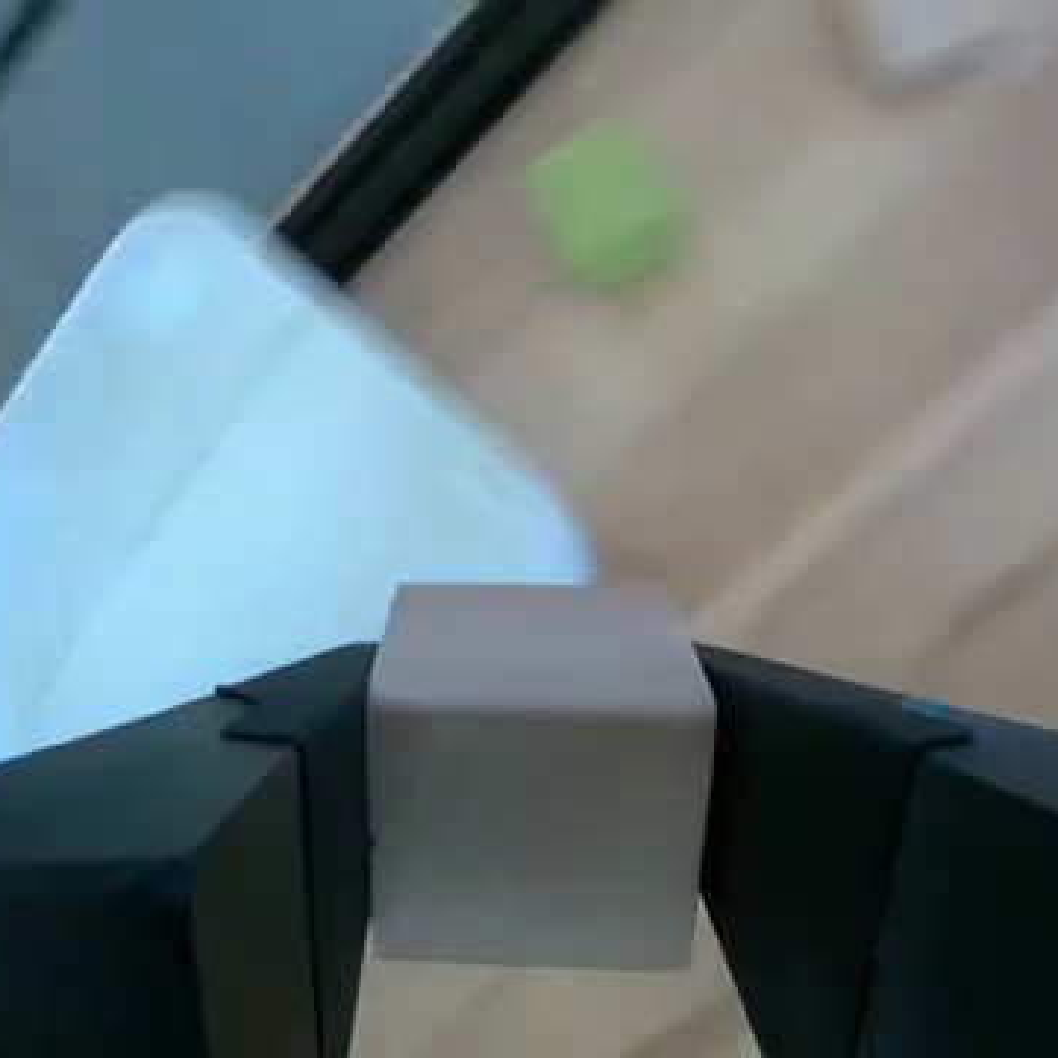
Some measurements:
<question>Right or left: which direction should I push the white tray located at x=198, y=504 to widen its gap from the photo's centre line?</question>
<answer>Left</answer>
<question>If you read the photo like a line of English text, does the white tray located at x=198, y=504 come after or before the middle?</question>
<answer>Before</answer>
